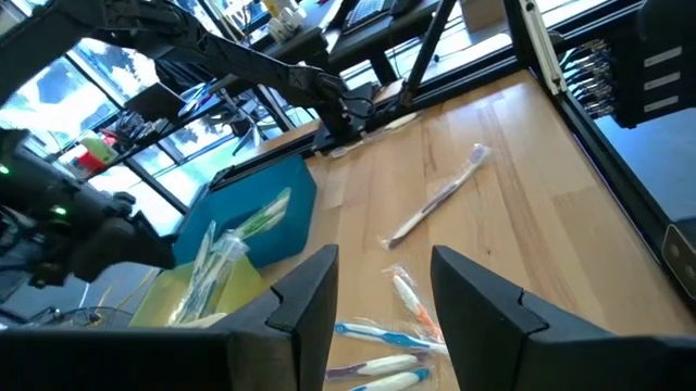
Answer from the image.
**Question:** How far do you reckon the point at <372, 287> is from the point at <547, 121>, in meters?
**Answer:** 0.325 metres

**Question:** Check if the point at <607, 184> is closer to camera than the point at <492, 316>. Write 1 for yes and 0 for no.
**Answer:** 0

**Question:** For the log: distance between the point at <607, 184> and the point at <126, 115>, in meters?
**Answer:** 2.993 metres

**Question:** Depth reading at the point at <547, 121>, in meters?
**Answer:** 0.474 metres

